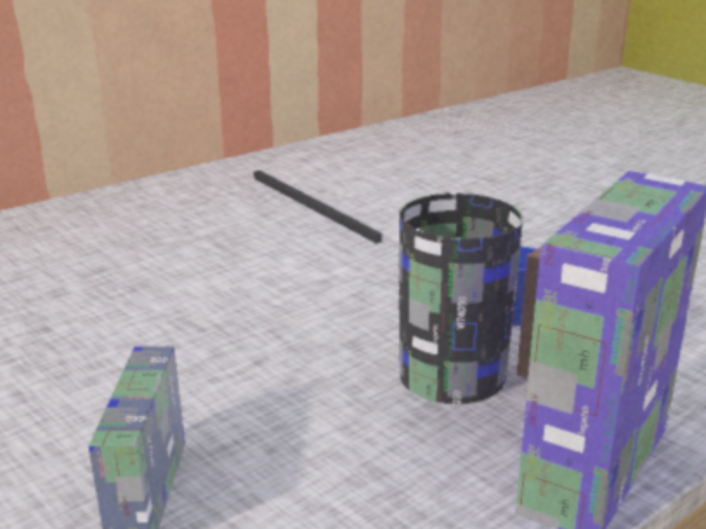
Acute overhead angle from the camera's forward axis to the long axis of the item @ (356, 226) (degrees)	36°
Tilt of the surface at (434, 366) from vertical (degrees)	2°
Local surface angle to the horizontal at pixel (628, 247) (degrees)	0°
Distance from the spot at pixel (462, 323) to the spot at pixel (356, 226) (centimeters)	37.3 centimeters
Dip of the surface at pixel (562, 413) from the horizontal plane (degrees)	90°
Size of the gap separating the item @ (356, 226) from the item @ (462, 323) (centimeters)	24.1 centimeters
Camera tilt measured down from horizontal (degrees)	24°
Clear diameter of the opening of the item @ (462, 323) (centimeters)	9.4 centimeters
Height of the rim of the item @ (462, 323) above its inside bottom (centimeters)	13.9 centimeters
